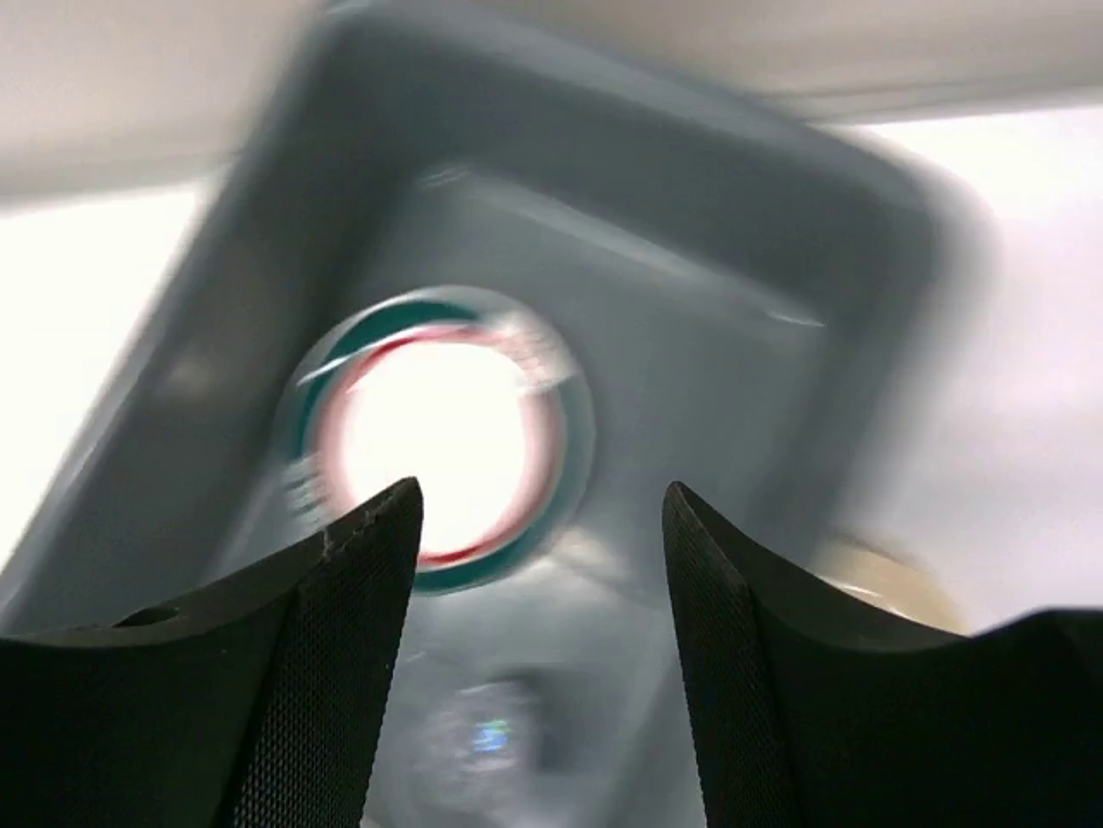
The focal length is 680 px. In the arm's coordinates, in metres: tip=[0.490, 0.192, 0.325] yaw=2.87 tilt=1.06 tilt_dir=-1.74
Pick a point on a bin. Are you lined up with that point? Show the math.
Bin: at (778, 345)
Going straight down, the gripper lands at: (639, 521)
Error right in the image: about 0.093 m
Error up in the image: about 0.114 m
Image right, in the arm's axes = (cos(yaw), sin(yaw)) = (cos(2.87), sin(2.87)) = (-0.963, 0.268)
Image up, in the arm's axes = (-sin(yaw), cos(yaw)) = (-0.268, -0.963)
Move = error right * image right + error up * image up = 0.093 * (-0.963, 0.268) + 0.114 * (-0.268, -0.963) = (-0.120, -0.085) m
New position = tip + move = (0.490, 0.192) + (-0.120, -0.085) = (0.370, 0.107) m
Length of the move = sqrt((-0.120)^2 + (-0.085)^2) = 0.147 m
Lined up (within 0.02 m)? 0.147 >= 0.02, so no
